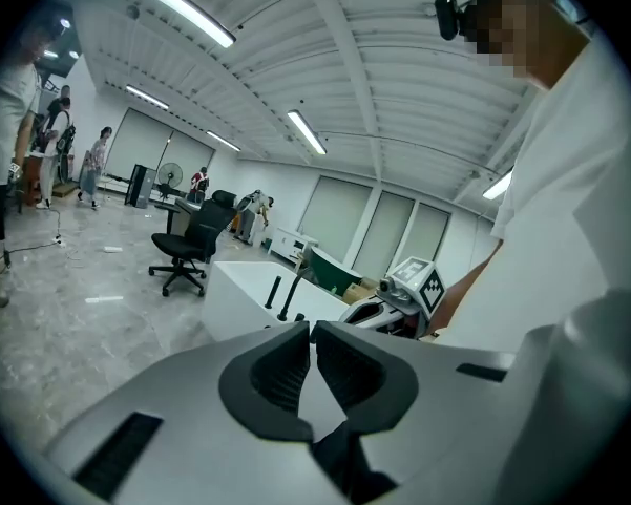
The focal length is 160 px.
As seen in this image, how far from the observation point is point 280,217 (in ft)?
14.97

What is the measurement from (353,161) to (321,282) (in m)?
2.92

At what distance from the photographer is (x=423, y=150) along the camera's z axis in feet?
6.76

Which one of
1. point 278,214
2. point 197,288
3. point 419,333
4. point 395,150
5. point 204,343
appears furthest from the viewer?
point 278,214

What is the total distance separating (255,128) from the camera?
10.771 feet

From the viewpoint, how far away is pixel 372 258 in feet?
11.82

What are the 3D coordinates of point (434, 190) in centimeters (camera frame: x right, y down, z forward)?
(263.5, -135.1, 290.4)

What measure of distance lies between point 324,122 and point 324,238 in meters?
2.62

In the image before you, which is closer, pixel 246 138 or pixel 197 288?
pixel 197 288

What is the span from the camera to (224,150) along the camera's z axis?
14.276 ft

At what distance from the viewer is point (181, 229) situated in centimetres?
174.2

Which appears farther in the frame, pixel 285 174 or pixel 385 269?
pixel 285 174

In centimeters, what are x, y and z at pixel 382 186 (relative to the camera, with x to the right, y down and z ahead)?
(164.6, -160.6, 352.8)

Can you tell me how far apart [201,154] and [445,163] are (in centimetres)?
664.5

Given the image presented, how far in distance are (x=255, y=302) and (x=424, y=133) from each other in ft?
9.60

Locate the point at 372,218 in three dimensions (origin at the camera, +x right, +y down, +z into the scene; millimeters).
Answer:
(1360, -801, 3634)

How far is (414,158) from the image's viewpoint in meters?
2.36

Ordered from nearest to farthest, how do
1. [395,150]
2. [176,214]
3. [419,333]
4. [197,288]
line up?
[419,333] < [197,288] < [176,214] < [395,150]

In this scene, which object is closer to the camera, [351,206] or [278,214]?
[351,206]

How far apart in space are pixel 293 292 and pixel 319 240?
3.40m

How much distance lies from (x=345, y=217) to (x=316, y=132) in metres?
2.07

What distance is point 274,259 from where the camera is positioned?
3.82 meters

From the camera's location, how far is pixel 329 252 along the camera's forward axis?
13.147 ft
